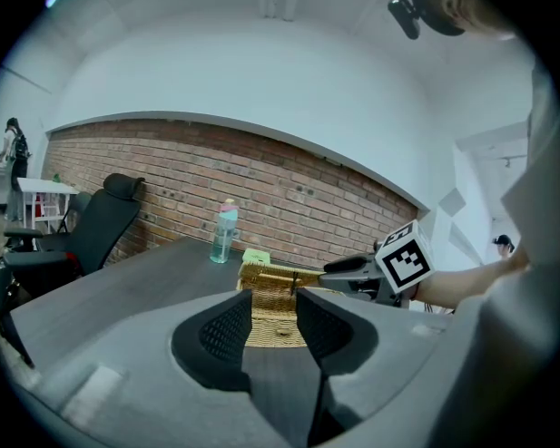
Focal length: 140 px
Operator: how far away is point 383,241 from the camera in this shot
[inches]
Robot: 7.8
Operator: how far away is point 299,228 from the camera in this shot
[inches]
Robot: 32.2
Operator: how far away is point 332,133 from the camera in this shot
[inches]
Robot: 25.6
Operator: how far away is point 210,114 from the camera in this shot
[inches]
Robot: 22.0
Operator: how far away is point 236,272 from the camera in this shot
[inches]
Robot: 20.5
